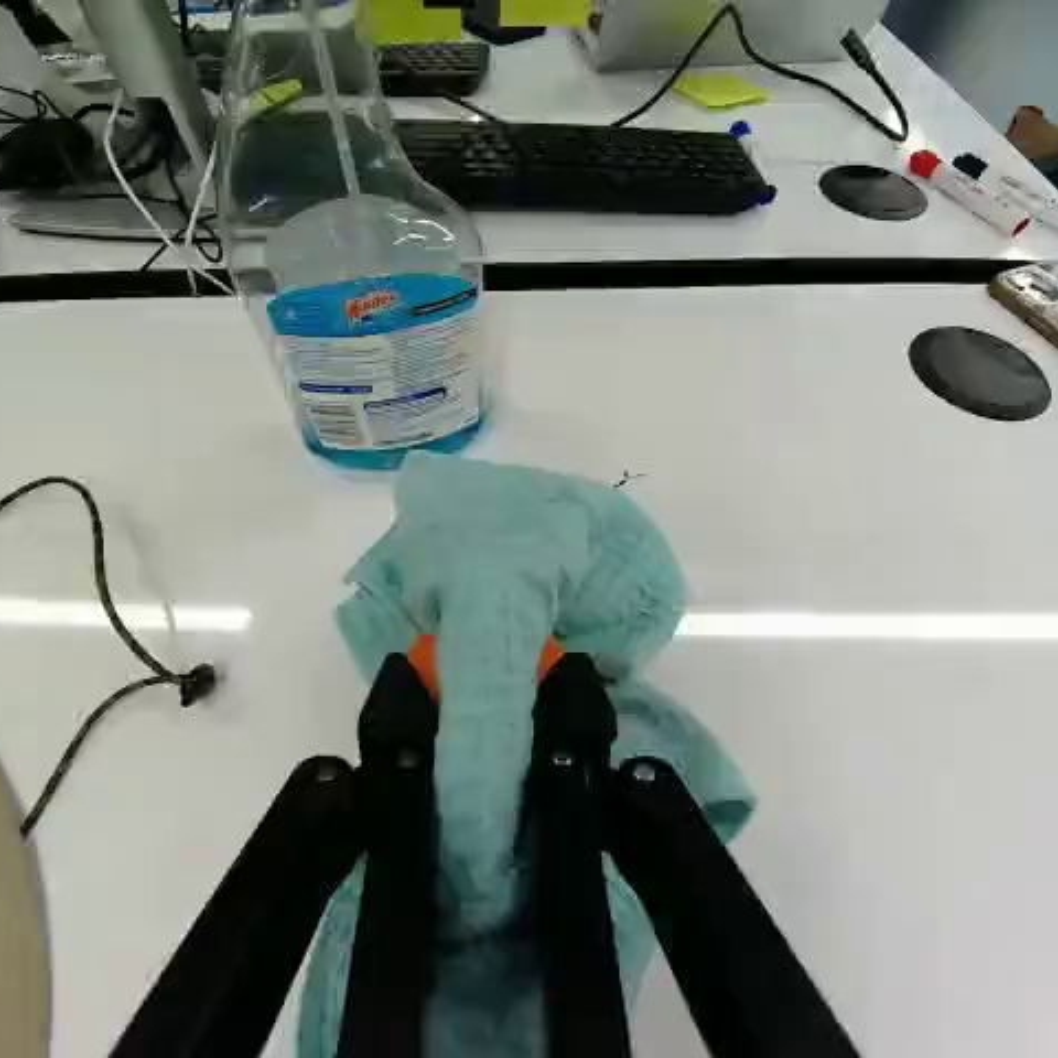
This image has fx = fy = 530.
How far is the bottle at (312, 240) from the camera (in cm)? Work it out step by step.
Physical size: about 8.8 cm
Edge pixels: (235, 275), (430, 188)
Size in pixels = sqrt((430 - 235)^2 + (275 - 188)^2) = 214 px
Depth = focal length * physical size / size in pixels = 530 * 8.8 / 214 = 21.8 cm
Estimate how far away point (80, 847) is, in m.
0.211
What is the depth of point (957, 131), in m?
0.517
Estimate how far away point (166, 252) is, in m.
0.402
